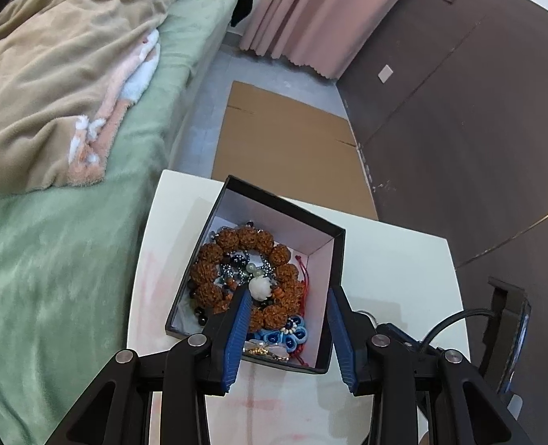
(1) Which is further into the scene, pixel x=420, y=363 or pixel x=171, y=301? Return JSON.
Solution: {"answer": "pixel x=171, y=301"}
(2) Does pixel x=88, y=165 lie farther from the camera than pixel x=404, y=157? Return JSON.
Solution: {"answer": false}
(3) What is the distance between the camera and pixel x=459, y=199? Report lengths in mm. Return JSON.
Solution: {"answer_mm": 609}
